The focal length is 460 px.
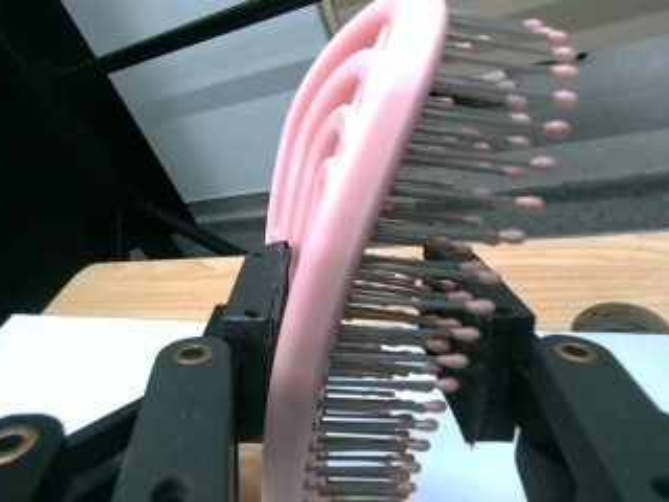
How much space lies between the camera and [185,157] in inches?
62.75

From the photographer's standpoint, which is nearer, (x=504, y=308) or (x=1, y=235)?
(x=504, y=308)

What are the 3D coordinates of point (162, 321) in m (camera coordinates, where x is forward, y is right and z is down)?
(0.382, -0.147, 0.060)

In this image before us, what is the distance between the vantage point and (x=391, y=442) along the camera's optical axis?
85mm

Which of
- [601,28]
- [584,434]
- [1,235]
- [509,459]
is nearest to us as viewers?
[584,434]

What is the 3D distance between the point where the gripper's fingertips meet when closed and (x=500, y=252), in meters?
0.26

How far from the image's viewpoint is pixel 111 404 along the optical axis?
1.074ft

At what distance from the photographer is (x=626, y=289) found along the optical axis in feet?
0.93

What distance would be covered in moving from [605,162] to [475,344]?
1.44 m

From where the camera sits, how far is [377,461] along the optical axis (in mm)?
85

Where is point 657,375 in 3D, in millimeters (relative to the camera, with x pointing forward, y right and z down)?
(222, 155, 60)

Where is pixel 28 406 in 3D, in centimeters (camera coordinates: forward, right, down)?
(35.6, -24.7, 12.6)

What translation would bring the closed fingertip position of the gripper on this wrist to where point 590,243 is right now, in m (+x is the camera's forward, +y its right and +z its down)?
(0.208, 0.173, -0.011)

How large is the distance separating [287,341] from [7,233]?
150.4 cm

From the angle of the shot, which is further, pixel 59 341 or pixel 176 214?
pixel 176 214

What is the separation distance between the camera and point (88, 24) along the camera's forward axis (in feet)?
4.05

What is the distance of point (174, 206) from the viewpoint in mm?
1472

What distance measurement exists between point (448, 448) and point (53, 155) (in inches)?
58.19

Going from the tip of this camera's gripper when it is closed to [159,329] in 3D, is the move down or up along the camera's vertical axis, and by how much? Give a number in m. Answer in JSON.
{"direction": "down", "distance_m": 0.059}

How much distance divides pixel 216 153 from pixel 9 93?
0.60 metres

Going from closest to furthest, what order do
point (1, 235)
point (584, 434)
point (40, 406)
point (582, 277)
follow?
point (584, 434) → point (582, 277) → point (40, 406) → point (1, 235)

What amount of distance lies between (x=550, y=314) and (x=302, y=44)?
1132 millimetres

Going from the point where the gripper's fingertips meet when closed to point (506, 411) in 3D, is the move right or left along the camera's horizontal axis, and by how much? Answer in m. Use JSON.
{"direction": "right", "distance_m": 0.025}

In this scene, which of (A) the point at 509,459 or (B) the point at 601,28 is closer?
(A) the point at 509,459

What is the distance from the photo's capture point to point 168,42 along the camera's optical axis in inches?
39.32

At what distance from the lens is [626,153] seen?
129.2 centimetres

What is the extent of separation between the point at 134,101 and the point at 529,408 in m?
1.66
